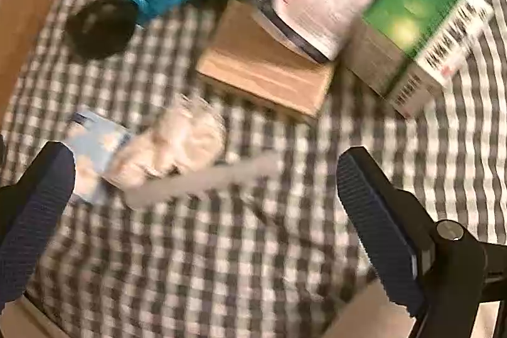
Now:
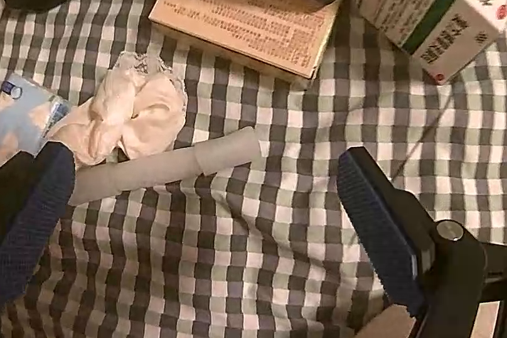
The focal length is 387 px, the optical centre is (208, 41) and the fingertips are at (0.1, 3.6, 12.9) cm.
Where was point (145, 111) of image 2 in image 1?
[195, 138]
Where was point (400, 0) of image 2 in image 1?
[377, 62]
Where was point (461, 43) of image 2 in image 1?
[419, 92]
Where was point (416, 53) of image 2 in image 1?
[389, 98]
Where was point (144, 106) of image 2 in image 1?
[195, 135]
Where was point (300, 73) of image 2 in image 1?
[306, 112]
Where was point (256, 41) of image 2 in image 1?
[274, 89]
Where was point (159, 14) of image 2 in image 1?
[202, 67]
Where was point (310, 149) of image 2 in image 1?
[312, 167]
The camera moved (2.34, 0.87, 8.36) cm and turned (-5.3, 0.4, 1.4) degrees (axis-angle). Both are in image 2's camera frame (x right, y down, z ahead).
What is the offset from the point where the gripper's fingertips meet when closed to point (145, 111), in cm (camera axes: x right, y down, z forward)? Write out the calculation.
In image 1: (195, 138)
Lens distortion: small
With the camera's turn undone = (195, 138) rotated by (5.3, -0.4, -1.4) degrees = (194, 101)
Parallax in x = 194 - 145 = 49 px
Pixels from centre = 194 - 208 = -14 px
Depth = (focal length × move right - pixels from centre × move ahead) / parallax = (387 × 2.34 - (-14) × 8.36) / 49 = (905.58 - (-117.04)) / 49 = 1022.62 / 49 = 20.9 cm
Right of the camera = (x - centre x) × depth / focal length = (145 - 208) × 20.9 / 387 = -3.4 cm
Down from the camera = (y - centre y) × depth / focal length = (111 - 41) × 20.9 / 387 = 3.8 cm
From the fingertips = (right, down, depth) - fingertips = (-3.4, 3.8, 20.9) - (0.1, 3.6, 12.9) = (-3.5, 0.2, 8.0) cm
Between the fingers? no
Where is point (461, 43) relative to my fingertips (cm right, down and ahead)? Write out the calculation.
In image 1: (419, 92)
Lens distortion: too large to triangulate
Depth ≈ 15.4 cm
Right of the camera ≈ 11.9 cm
Down from the camera ≈ 0.1 cm
From the fingertips = (right, down, depth) - fingertips = (11.9, 0.1, 15.4) - (0.1, 3.6, 12.9) = (11.8, -3.5, 2.5) cm
Between the fingers? no
